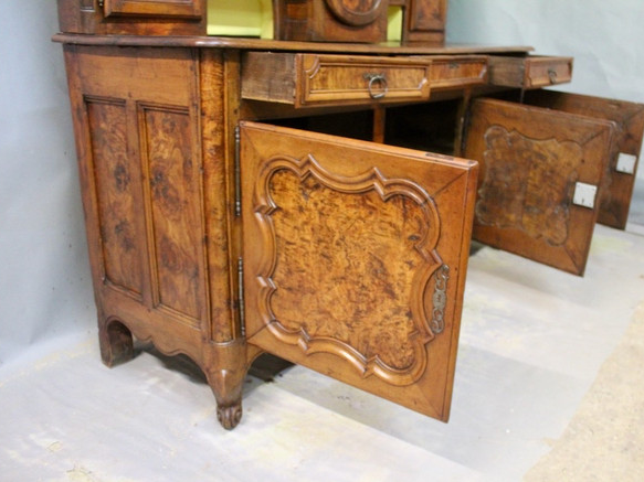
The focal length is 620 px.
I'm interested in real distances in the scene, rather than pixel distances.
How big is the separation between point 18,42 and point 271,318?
3.41 feet

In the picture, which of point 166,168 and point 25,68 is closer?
point 166,168

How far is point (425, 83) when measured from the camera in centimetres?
162

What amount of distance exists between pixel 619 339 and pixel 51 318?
5.94 ft

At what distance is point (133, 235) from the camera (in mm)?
1589

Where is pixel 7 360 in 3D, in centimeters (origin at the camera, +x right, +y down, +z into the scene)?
(-91, 35, 181)

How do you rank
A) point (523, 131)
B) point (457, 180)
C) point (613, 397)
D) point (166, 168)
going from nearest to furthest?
point (457, 180) → point (166, 168) → point (613, 397) → point (523, 131)

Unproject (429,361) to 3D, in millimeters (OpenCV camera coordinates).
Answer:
(207, 232, 1202)

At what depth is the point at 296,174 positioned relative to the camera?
1.27m

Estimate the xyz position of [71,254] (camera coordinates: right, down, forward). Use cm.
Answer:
(-78, 4, 193)

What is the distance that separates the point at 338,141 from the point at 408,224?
207 millimetres

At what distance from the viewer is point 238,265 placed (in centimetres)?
145

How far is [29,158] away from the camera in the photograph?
1.78m

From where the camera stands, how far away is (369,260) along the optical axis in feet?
4.02

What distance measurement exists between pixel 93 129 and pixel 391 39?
134 centimetres

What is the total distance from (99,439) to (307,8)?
1304 millimetres

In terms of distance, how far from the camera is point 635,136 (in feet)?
7.72

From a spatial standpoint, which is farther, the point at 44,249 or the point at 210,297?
the point at 44,249

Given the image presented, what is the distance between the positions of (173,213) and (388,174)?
0.57 metres

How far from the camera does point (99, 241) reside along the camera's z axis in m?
1.68

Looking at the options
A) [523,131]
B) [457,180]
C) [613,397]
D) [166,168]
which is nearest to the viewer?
[457,180]

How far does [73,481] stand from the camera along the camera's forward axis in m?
1.37

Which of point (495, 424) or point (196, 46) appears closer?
point (196, 46)
